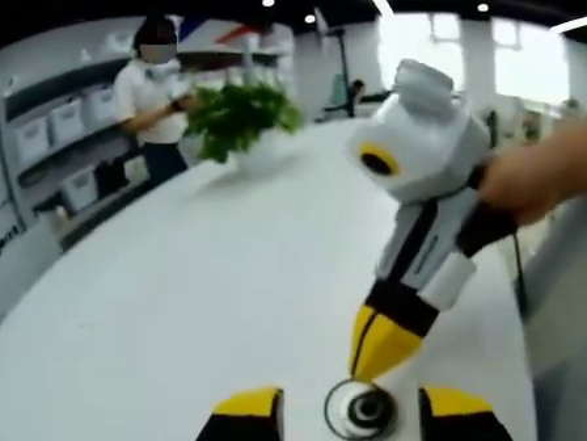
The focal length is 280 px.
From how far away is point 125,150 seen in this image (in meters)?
2.363

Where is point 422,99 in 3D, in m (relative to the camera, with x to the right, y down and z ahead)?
(0.068, -0.071, 0.135)

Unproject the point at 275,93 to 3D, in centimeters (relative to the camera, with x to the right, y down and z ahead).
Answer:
(-6.2, -36.1, 74.2)

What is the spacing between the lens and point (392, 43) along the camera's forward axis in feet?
13.142

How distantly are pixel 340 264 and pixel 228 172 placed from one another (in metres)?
0.758

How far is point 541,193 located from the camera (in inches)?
5.13

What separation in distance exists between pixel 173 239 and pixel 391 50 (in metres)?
5.019

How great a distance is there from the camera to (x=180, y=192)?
3.038 feet

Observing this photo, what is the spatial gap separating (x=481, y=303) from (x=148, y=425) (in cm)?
35.3

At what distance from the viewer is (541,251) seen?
206 mm

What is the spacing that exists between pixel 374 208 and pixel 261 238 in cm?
20.0

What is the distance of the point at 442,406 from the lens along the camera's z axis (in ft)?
0.232

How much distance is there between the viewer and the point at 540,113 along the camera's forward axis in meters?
2.734

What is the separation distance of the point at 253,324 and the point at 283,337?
0.043m

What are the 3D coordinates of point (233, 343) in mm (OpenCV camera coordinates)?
(-65, 122, 263)

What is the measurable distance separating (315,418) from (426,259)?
144 mm

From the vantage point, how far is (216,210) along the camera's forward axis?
2.103 ft

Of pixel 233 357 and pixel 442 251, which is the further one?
pixel 233 357

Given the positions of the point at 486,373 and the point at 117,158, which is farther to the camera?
the point at 117,158

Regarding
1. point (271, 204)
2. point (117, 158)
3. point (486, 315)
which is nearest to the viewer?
point (486, 315)

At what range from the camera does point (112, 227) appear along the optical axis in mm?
806

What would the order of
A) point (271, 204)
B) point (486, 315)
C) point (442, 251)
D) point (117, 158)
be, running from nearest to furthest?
1. point (442, 251)
2. point (486, 315)
3. point (271, 204)
4. point (117, 158)

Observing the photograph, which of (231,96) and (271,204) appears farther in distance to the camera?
(231,96)
